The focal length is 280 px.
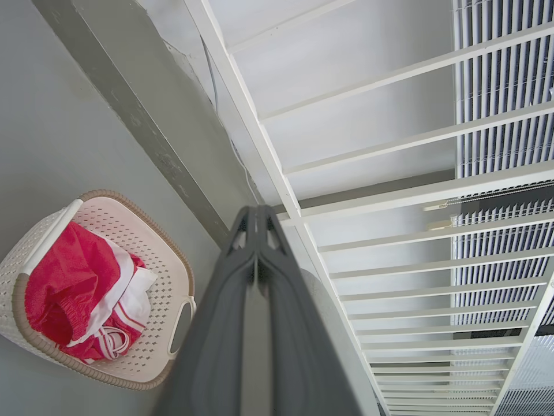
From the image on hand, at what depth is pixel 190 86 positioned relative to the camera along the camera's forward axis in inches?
31.89

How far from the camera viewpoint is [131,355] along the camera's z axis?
18.52 inches

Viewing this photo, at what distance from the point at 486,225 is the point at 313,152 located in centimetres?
62.1

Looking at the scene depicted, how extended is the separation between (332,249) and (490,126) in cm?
62.7

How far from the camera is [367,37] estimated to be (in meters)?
0.828

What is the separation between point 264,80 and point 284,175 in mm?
336

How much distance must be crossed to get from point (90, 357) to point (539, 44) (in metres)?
1.097

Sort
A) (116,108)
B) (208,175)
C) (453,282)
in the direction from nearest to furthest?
(116,108) < (208,175) < (453,282)

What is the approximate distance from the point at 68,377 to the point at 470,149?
108.1 centimetres

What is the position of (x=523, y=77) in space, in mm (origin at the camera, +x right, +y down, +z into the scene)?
(584, -309, 694)

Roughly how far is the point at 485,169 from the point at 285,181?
1.949 feet

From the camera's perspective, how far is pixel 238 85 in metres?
0.685

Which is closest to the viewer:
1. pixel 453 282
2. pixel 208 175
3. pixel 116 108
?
pixel 116 108

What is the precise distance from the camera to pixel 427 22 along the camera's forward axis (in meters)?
0.793

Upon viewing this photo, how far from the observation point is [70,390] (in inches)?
16.17

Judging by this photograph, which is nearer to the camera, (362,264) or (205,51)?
(205,51)

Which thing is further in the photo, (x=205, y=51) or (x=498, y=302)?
(x=498, y=302)

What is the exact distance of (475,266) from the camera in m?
1.141

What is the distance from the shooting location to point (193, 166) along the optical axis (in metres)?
0.743

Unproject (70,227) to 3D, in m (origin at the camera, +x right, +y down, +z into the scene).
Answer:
(-0.304, 0.030, 0.382)

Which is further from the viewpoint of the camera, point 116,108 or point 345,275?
point 345,275

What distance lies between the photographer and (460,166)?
89.4 centimetres

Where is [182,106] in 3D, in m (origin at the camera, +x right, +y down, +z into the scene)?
(-0.261, -0.284, 0.749)
